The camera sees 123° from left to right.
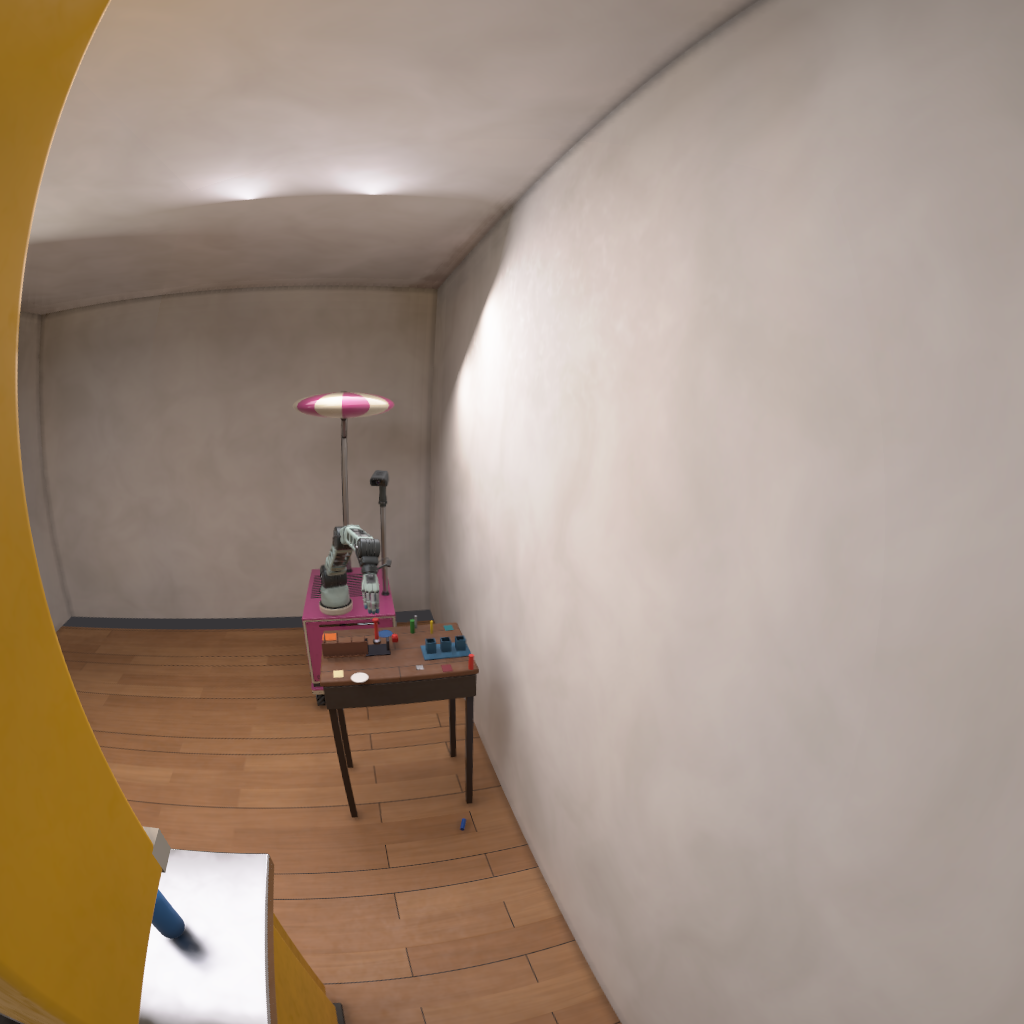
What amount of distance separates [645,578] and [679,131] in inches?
37.03

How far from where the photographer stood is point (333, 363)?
10.528 feet

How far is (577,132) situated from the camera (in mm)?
1037

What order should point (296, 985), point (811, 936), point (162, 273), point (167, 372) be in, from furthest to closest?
point (167, 372) > point (162, 273) > point (296, 985) > point (811, 936)

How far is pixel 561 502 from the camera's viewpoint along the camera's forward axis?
1351mm

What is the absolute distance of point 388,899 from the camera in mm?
1361

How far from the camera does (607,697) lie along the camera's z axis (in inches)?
43.59

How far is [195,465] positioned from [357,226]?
227.1cm

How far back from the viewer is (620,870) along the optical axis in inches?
39.25

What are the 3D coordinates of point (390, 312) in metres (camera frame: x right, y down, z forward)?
(-0.903, -1.483, 3.242)

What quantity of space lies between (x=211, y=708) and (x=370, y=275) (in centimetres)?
295.2

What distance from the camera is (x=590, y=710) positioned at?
3.915 ft

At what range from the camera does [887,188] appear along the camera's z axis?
1.165 ft

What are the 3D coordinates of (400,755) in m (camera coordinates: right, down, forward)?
(-0.582, 1.272, 2.214)

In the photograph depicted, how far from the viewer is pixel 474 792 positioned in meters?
2.00

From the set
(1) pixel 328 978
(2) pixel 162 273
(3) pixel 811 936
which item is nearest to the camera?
(3) pixel 811 936

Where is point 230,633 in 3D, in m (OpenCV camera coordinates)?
(-2.189, 0.945, 3.167)

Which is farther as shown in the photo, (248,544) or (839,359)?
(248,544)

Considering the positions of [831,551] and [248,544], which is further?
[248,544]

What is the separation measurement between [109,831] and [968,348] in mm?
986

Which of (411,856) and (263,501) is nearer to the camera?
(411,856)

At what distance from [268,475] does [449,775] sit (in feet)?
8.14

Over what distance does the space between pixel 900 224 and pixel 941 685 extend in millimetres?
538
